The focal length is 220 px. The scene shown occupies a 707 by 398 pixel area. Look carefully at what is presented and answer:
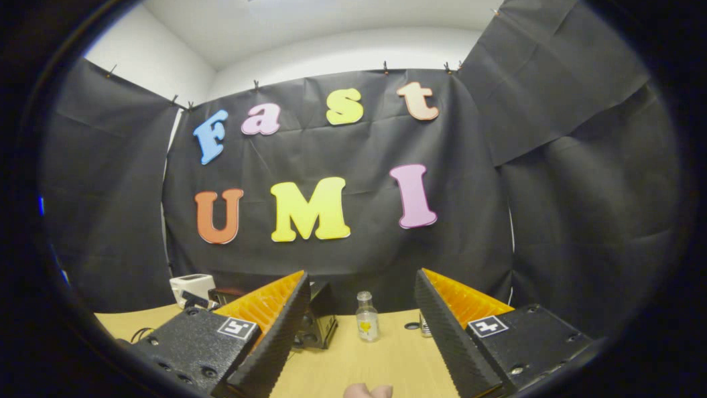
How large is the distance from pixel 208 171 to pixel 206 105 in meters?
0.620

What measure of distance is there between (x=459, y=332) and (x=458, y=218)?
0.865 metres

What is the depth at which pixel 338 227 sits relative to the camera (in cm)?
89.5

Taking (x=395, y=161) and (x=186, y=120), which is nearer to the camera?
(x=395, y=161)

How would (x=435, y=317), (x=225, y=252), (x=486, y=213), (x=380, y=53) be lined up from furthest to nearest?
1. (x=380, y=53)
2. (x=225, y=252)
3. (x=486, y=213)
4. (x=435, y=317)

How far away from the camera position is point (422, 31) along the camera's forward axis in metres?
1.572

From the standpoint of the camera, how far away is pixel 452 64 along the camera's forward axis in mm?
1061

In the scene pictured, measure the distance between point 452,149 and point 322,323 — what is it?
94.8cm

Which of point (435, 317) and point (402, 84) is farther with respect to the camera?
point (402, 84)

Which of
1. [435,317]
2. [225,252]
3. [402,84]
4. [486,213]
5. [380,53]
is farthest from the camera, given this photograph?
[380,53]

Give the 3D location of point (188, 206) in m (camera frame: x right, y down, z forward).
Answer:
(-0.953, 0.060, 0.972)

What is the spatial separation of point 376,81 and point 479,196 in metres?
0.906

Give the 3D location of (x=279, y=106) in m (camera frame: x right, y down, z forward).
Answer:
(-0.421, -0.584, 1.061)

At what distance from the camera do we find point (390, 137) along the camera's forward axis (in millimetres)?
955

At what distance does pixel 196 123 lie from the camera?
108.7 cm

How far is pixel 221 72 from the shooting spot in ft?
5.802

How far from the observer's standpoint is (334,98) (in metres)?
1.058

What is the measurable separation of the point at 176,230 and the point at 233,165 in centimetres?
60.3

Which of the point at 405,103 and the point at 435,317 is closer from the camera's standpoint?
the point at 435,317

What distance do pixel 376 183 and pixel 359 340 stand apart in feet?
2.285

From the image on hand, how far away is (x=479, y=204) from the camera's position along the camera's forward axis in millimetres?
811

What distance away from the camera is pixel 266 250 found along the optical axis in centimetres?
89.6

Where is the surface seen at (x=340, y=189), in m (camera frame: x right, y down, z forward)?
(-0.055, -0.044, 0.934)
